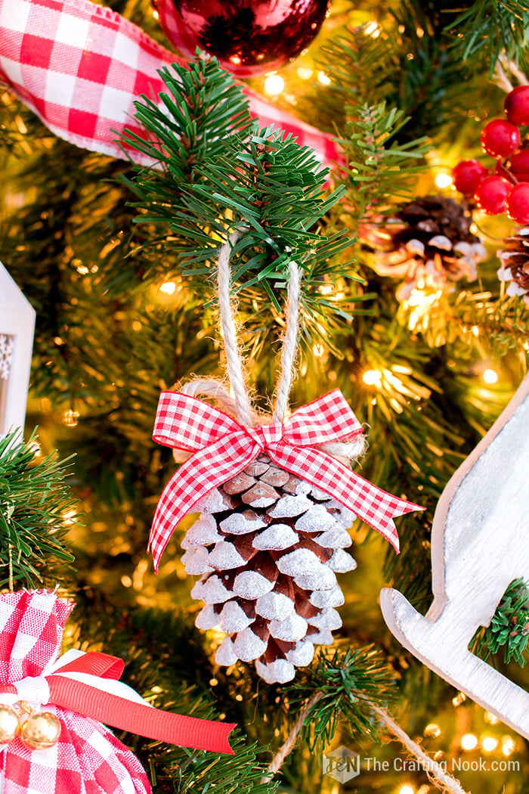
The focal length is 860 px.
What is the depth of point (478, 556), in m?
0.29
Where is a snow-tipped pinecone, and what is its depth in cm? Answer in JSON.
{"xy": [269, 568], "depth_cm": 27.7}
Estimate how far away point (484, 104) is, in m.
0.38
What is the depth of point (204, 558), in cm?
27.8
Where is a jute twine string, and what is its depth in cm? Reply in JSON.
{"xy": [237, 367], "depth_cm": 28.0}
